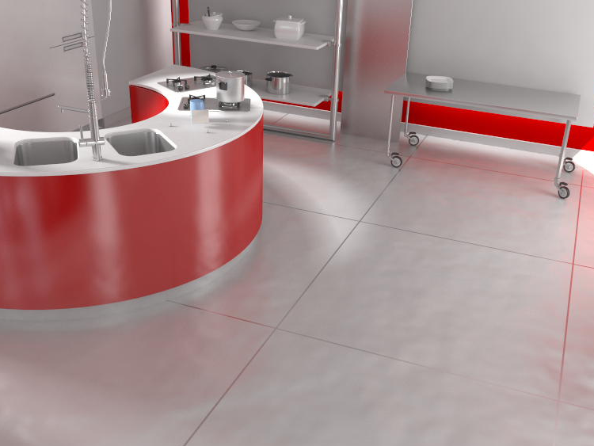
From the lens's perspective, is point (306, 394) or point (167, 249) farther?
point (167, 249)

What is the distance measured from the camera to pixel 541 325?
3955 millimetres

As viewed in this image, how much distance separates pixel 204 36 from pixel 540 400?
5.13m

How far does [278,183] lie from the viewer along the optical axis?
5716 millimetres

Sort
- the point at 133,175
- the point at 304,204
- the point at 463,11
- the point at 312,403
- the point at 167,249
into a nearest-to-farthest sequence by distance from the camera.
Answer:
the point at 312,403 < the point at 133,175 < the point at 167,249 < the point at 304,204 < the point at 463,11

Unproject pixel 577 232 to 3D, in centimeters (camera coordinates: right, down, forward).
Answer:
(205, 7, 506)

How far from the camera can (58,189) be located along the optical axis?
3.53 metres

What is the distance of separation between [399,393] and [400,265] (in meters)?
1.28

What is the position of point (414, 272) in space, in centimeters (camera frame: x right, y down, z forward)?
(75, 31, 447)

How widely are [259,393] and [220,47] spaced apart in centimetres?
460

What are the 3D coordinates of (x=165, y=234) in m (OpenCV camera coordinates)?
(-0.71, 0.06, 3.87)

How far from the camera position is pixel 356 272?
14.6 feet

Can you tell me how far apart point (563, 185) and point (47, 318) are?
4204 millimetres

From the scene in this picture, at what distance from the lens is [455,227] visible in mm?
5066

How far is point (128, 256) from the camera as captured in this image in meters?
3.80

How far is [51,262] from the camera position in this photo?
3.69 metres

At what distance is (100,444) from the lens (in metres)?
3.05

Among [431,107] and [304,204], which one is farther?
[431,107]

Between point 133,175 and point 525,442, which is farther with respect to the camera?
point 133,175

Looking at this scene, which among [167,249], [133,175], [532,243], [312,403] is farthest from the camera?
[532,243]

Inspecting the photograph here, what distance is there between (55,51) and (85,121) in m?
0.75

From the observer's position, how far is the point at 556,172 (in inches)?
242

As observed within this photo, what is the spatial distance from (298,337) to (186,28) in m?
3.91
